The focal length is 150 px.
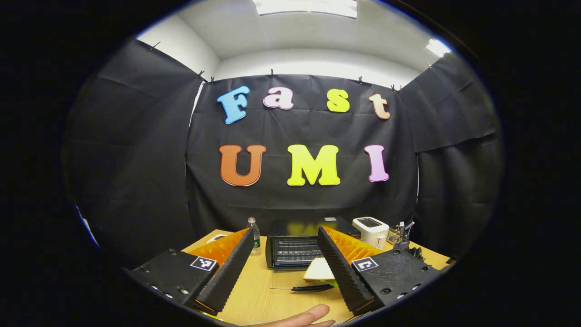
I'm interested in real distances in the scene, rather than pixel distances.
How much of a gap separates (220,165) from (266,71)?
1.00 m

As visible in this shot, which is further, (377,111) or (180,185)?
(377,111)

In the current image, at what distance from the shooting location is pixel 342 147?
0.91 m

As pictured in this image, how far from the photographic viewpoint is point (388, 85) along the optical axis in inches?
41.28

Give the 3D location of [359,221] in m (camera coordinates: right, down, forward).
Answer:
(0.333, 0.292, 0.576)

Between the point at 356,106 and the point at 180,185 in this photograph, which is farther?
the point at 356,106

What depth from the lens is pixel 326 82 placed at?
3.229 feet

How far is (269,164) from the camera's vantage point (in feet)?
2.87

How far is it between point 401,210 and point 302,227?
83.3 cm

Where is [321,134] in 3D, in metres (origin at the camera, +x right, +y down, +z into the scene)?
(0.217, -0.246, 0.923)

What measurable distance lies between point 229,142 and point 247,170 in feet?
0.81

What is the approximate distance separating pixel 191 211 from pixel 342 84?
1.62 metres

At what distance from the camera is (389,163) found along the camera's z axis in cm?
87.6

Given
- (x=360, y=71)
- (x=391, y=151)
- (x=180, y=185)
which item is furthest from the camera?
(x=360, y=71)

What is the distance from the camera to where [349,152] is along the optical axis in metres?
0.90

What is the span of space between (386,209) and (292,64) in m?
1.63

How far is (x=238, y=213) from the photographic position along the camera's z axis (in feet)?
2.70

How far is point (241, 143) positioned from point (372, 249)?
0.92 metres

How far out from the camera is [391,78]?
1061mm

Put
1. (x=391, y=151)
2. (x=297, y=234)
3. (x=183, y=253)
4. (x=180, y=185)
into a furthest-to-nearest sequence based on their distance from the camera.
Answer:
(x=391, y=151), (x=180, y=185), (x=297, y=234), (x=183, y=253)

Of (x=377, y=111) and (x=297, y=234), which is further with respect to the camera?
(x=377, y=111)

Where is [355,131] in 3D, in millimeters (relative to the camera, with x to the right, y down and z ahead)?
(477, -284, 933)

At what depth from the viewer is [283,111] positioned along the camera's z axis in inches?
36.52
